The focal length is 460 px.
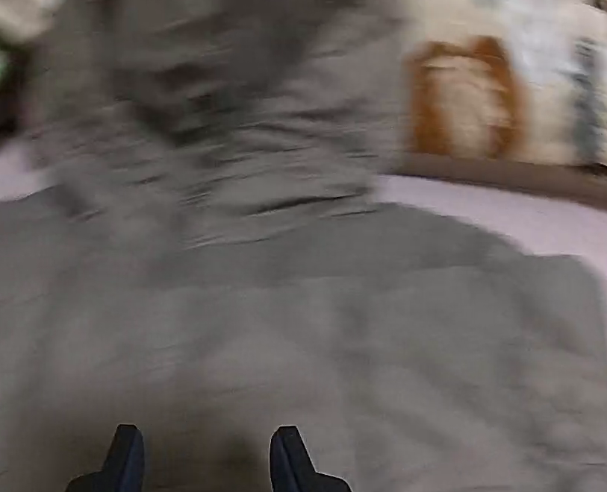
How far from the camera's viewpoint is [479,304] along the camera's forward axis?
21.0cm

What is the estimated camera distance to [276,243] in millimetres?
278

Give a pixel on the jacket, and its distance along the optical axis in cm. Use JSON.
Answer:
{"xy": [212, 341], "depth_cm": 21.3}

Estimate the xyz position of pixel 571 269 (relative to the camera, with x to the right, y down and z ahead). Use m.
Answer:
(0.147, 0.006, 0.219)

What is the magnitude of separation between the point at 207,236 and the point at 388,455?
17.3 centimetres

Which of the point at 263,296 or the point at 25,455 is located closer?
the point at 25,455

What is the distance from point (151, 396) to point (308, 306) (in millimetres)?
93

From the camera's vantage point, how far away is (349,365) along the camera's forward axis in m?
0.20

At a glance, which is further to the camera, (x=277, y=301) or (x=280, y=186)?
(x=280, y=186)

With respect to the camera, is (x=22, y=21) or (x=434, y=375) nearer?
(x=434, y=375)

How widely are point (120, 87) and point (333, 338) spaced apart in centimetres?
24.1

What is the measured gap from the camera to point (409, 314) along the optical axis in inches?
8.80

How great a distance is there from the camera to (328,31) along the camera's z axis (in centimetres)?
28.8

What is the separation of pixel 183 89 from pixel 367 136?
142 mm

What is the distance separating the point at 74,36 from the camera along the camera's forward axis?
0.28 metres

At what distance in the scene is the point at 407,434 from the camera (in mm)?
167

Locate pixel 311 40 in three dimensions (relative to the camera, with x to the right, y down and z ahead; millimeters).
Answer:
(11, -140, 292)

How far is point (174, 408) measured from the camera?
179 mm
